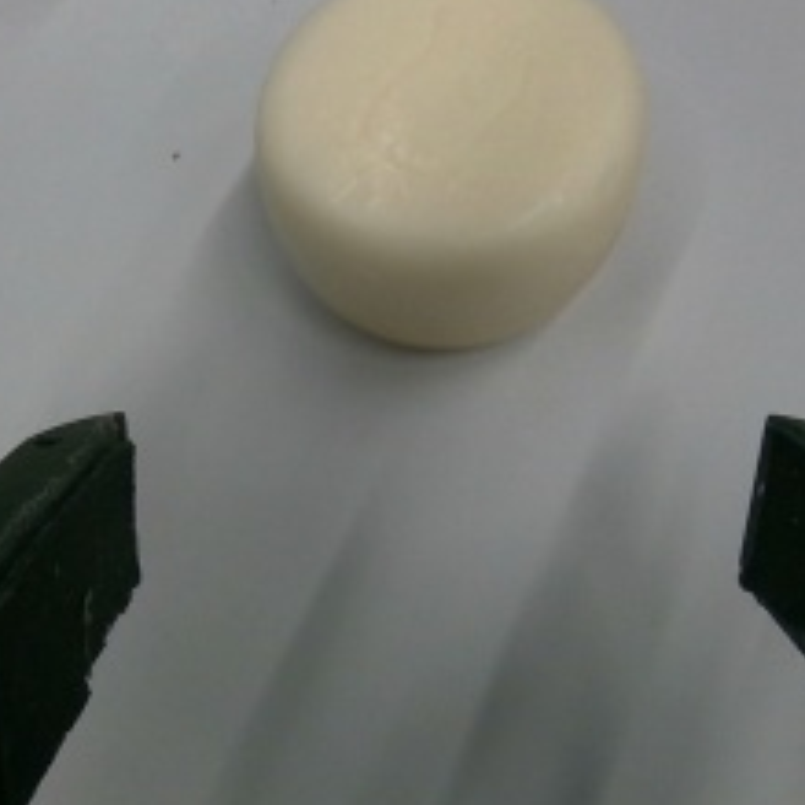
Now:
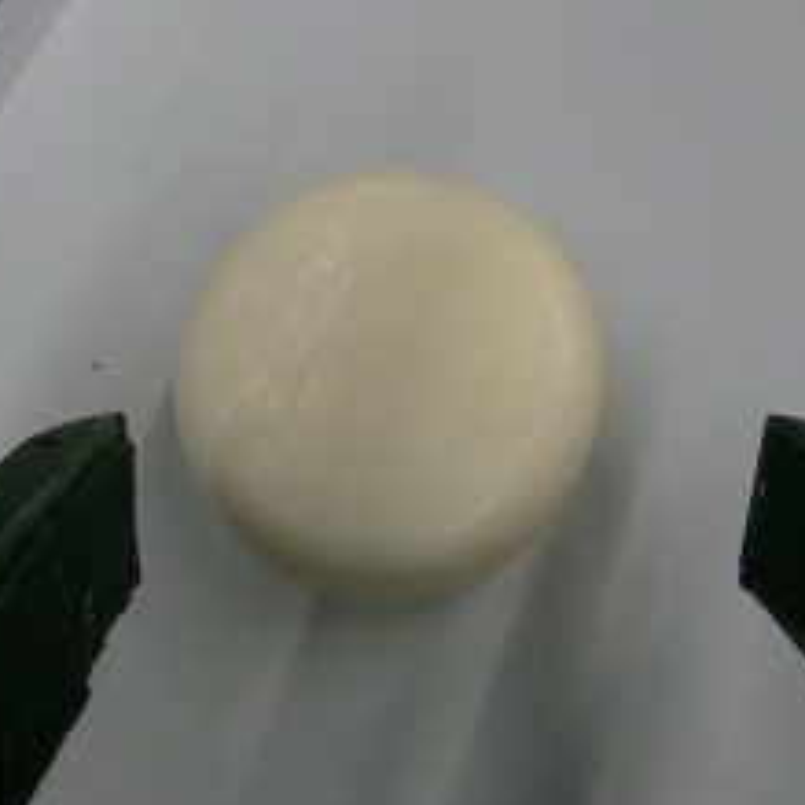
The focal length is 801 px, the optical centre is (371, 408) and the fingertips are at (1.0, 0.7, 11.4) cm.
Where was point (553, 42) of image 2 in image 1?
out of view
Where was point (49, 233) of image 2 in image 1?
[144, 46]
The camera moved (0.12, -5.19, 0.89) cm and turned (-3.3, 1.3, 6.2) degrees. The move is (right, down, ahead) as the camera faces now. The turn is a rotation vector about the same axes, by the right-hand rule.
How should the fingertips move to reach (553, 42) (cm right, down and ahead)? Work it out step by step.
Match in image 1: out of view, so can't triangulate
Depth by eye: about 17.1 cm
Right of the camera = (x - centre x) * depth / focal length = (553 - 371) * 17.1 / 801 = 3.9 cm
Down from the camera = (y - centre y) * depth / focal length = (42 - 408) * 17.1 / 801 = -7.8 cm
From the fingertips = (right, down, depth) - fingertips = (3.9, -7.8, 17.1) - (1.0, 0.7, 11.4) = (2.9, -8.5, 5.7) cm
Between the fingers? no
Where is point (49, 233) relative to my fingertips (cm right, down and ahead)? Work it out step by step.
Match in image 1: (144, 46)
Lens distortion: small
Corrected for the turn = (144, 46) rotated by (3.3, -1.3, -6.2) degrees = (76, 15)
Disparity in y = 15 - 233 = -218 px
Pixels from centre = 15 - 408 = -393 px
Depth = (focal length * move down - pixels from centre * move ahead) / disparity = (801 * (-5.19) - (-393) * 0.89) / (-218) = (-4157.19 - (-349.77)) / (-218) = -3807.42 / (-218) = 17.5 cm
Right of the camera = (x - centre x) * depth / focal length = (49 - 371) * 17.5 / 801 = -7.0 cm
Down from the camera = (y - centre y) * depth / focal length = (233 - 408) * 17.5 / 801 = -3.8 cm
From the fingertips = (right, down, depth) - fingertips = (-7.0, -3.8, 17.5) - (1.0, 0.7, 11.4) = (-8.0, -4.5, 6.1) cm
Between the fingers? no
